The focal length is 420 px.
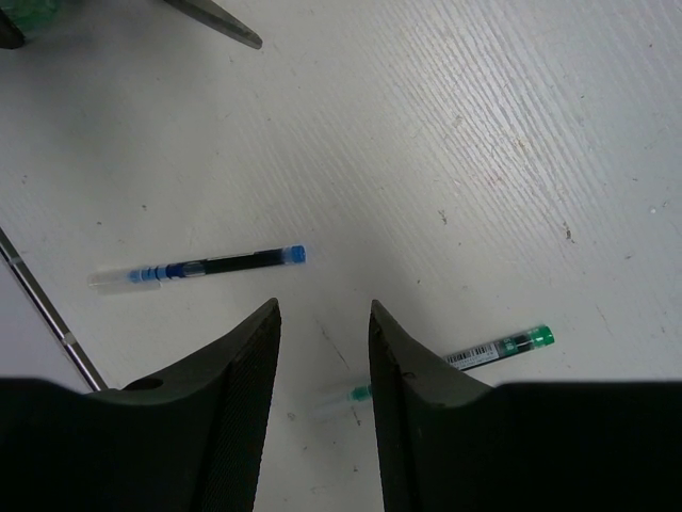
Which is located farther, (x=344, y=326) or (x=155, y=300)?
(x=155, y=300)

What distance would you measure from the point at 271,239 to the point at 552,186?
15.1cm

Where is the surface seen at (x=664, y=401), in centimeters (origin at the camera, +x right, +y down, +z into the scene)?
(2.6, 1.1, 3.3)

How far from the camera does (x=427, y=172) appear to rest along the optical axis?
0.710 ft

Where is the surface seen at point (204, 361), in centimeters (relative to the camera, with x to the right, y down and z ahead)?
(-3.0, 2.1, 9.0)

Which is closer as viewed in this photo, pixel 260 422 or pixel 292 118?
pixel 260 422

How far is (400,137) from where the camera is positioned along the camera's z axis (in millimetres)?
216

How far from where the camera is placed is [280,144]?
230 mm

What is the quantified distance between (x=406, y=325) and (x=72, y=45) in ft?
0.837

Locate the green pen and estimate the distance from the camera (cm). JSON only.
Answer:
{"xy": [501, 347], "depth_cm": 21.8}

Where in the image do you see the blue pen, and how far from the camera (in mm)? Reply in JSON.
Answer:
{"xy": [203, 267], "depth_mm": 246}

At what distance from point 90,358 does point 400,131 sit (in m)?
0.250

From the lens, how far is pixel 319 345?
0.805ft

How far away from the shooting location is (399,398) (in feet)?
0.246

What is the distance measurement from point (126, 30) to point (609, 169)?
269 millimetres

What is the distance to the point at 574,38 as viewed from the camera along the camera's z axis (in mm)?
193

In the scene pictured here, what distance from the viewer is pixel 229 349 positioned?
98 mm

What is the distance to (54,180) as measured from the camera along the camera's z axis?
0.263 metres

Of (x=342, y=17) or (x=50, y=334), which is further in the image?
(x=50, y=334)
